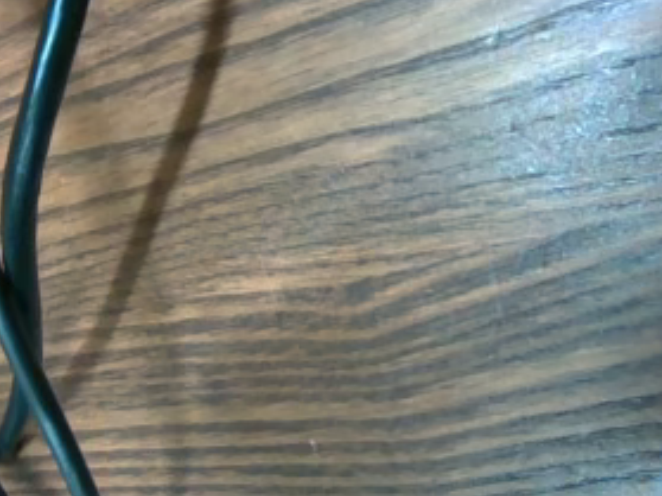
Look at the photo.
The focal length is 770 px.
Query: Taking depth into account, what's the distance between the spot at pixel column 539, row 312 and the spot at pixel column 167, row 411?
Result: Somewhere around 7.5 centimetres.
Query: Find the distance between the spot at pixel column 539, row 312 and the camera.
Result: I'd estimate 10.9 centimetres.
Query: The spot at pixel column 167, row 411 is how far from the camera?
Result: Somewhere near 14.6 centimetres.
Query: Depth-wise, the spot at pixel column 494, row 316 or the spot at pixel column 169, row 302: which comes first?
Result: The spot at pixel column 494, row 316, it seems.
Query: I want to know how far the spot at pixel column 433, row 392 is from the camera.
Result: 11.9 centimetres, roughly.
